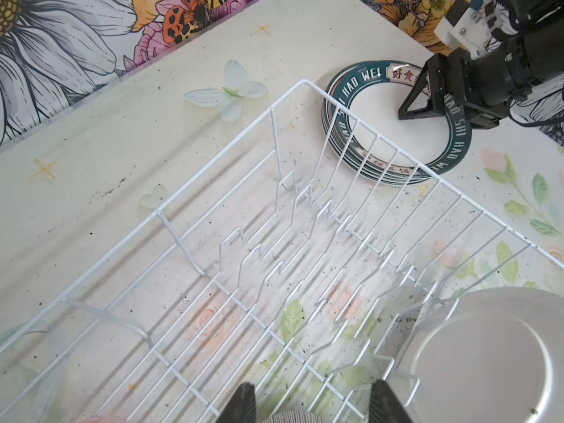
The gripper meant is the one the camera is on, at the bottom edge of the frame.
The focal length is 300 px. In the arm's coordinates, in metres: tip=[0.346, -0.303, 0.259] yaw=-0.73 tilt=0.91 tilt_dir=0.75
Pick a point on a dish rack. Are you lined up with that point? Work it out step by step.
Dish rack: pixel (275, 279)
Going straight down, the gripper lands at: (283, 388)
Error right in the picture ≈ -0.013 m
Error up in the picture ≈ 0.108 m
Picture right, in the arm's axes = (cos(yaw), sin(yaw)) = (cos(-0.73), sin(-0.73)) = (0.745, -0.667)
Picture up, in the arm's axes = (-sin(yaw), cos(yaw)) = (0.667, 0.745)
Move = error right × picture right + error up × picture up = -0.013 × (0.745, -0.667) + 0.108 × (0.667, 0.745) = (0.062, 0.089) m
Goal = tip + move = (0.346, -0.303) + (0.062, 0.089) = (0.408, -0.214) m
Distance to move = √(0.062² + 0.089²) = 0.108 m
Lined up (within 0.02 m)? 0.108 ≥ 0.02, so no
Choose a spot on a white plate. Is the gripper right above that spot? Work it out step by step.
White plate: pixel (531, 411)
Going straight down, the gripper lands at: (283, 388)
Error right in the picture ≈ 0.160 m
Error up in the picture ≈ -0.012 m
Picture right, in the arm's axes = (cos(yaw), sin(yaw)) = (cos(-0.73), sin(-0.73)) = (0.745, -0.667)
Picture up, in the arm's axes = (-sin(yaw), cos(yaw)) = (0.667, 0.745)
Move = error right × picture right + error up × picture up = 0.160 × (0.745, -0.667) + (-0.012) × (0.667, 0.745) = (0.111, -0.116) m
Goal = tip + move = (0.346, -0.303) + (0.111, -0.116) = (0.457, -0.419) m
Distance to move = √(0.111² + (-0.116)²) = 0.161 m
Lined up (within 0.02 m)? 0.161 ≥ 0.02, so no
